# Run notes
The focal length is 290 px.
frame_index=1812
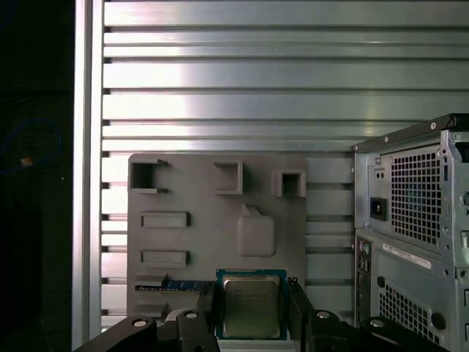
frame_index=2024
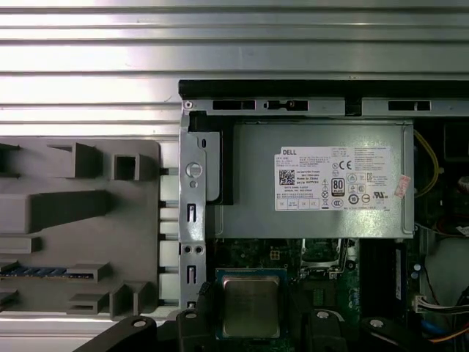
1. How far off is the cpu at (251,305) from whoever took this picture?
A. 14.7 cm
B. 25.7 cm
A. 14.7 cm
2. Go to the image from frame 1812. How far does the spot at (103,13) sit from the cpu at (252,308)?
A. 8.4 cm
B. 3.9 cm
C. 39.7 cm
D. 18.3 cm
C. 39.7 cm
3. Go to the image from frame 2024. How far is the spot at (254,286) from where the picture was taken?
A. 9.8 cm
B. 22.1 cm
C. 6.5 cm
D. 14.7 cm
D. 14.7 cm
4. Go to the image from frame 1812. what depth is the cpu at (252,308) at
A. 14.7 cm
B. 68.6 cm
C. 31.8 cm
A. 14.7 cm
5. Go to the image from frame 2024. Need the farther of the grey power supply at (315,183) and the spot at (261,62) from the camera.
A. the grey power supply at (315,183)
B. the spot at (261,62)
B. the spot at (261,62)
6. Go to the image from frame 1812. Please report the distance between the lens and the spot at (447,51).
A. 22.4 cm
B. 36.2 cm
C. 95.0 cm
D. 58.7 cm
B. 36.2 cm
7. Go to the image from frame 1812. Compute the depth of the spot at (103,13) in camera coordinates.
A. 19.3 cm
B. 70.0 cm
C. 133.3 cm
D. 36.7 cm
D. 36.7 cm
